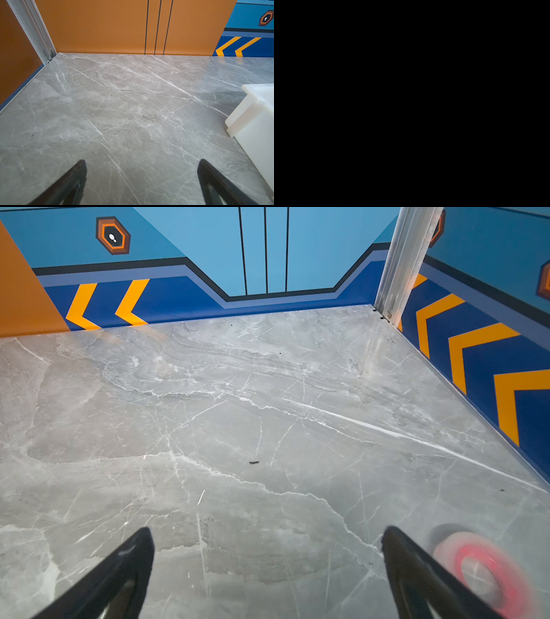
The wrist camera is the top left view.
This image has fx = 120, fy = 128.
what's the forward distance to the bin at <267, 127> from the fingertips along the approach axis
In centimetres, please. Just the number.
5.3
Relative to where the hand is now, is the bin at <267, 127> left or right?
right
